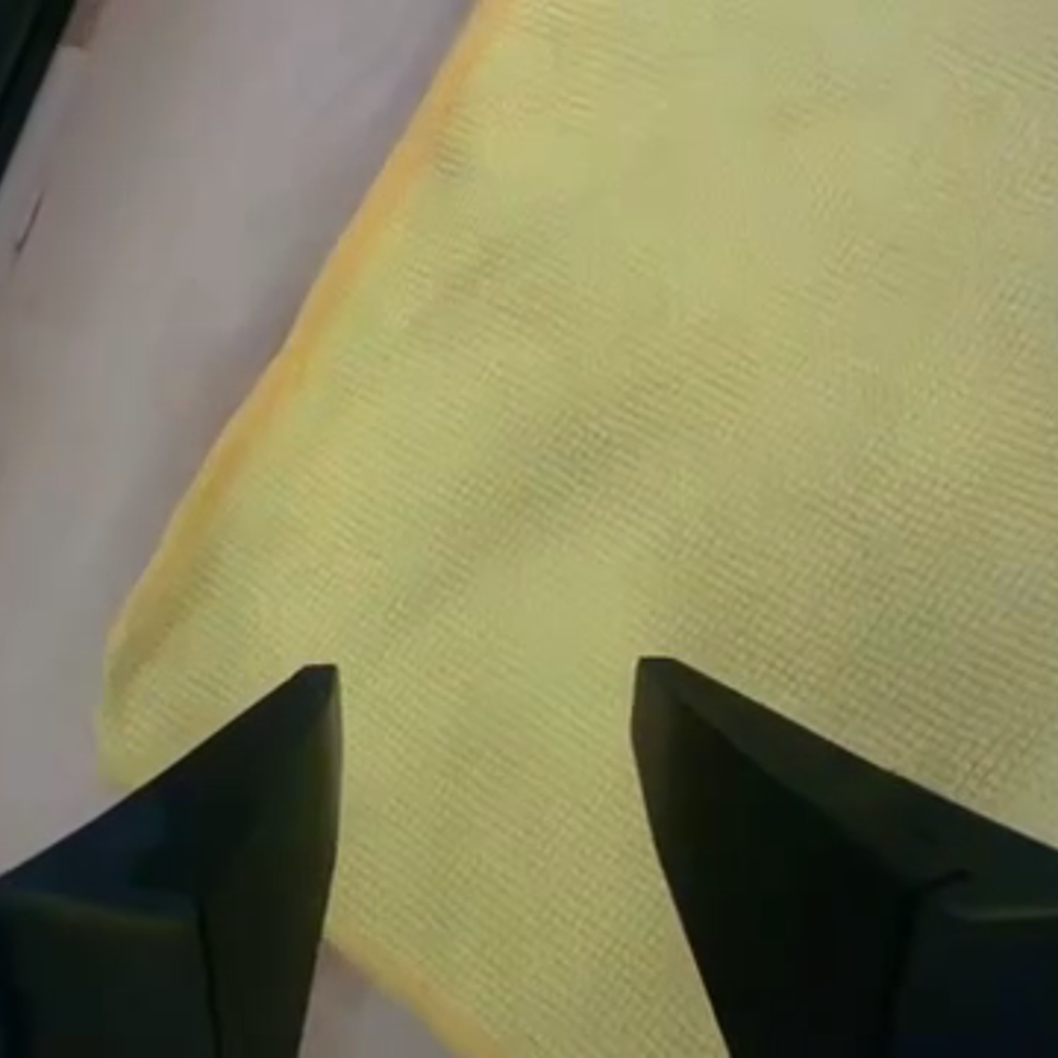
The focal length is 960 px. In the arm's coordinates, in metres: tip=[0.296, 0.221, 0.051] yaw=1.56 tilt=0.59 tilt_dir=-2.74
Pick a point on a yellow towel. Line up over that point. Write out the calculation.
Yellow towel: at (792, 383)
Where the gripper would land: (539, 711)
Error right in the picture ≈ 0.043 m
Error up in the picture ≈ 0.052 m
Picture right, in the arm's axes = (cos(yaw), sin(yaw)) = (cos(1.56), sin(1.56)) = (0.011, 1.000)
Picture up, in the arm's axes = (-sin(yaw), cos(yaw)) = (-1.000, 0.011)
Move = error right × picture right + error up × picture up = 0.043 × (0.011, 1.000) + 0.052 × (-1.000, 0.011) = (-0.052, 0.044) m
Goal = tip + move = (0.296, 0.221) + (-0.052, 0.044) = (0.244, 0.265) m
Distance to move = √((-0.052)² + 0.044²) = 0.068 m
Lined up to begin with (within 0.02 m)? 0.068 ≥ 0.02, so no
